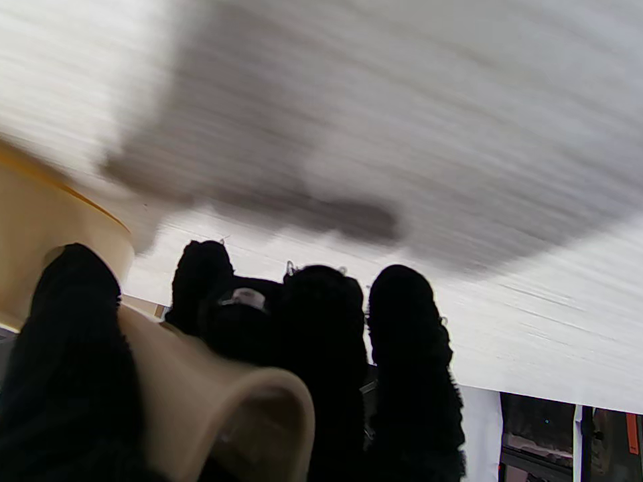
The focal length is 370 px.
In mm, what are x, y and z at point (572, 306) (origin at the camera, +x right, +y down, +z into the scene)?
(84, 22, 137)

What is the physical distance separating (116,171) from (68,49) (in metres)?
0.055

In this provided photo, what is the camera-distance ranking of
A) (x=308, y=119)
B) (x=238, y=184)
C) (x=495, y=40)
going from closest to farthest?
1. (x=495, y=40)
2. (x=308, y=119)
3. (x=238, y=184)

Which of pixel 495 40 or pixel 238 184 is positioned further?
pixel 238 184

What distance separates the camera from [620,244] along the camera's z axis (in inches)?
3.56

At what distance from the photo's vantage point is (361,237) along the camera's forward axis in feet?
0.396

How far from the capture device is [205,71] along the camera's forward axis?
6.3cm

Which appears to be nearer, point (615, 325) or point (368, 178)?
point (368, 178)

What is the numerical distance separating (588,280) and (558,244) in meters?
0.027

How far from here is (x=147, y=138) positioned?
3.46 inches

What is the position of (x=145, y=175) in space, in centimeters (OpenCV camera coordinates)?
(-5.6, -2.1, 11.0)

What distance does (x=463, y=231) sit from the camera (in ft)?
0.332

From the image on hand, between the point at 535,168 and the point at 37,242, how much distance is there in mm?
131

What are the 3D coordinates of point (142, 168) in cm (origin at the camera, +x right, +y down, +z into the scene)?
(-5.5, -2.2, 10.5)

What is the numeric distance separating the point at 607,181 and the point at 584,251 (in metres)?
0.033

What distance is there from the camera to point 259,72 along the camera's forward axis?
6.1 centimetres

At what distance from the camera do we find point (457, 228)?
0.328ft

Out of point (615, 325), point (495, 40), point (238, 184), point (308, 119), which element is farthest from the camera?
point (615, 325)

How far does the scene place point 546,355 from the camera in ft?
0.752

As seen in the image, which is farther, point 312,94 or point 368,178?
point 368,178

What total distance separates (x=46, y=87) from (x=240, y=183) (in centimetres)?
5.1

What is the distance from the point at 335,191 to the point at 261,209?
32mm

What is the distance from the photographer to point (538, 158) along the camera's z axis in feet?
0.225
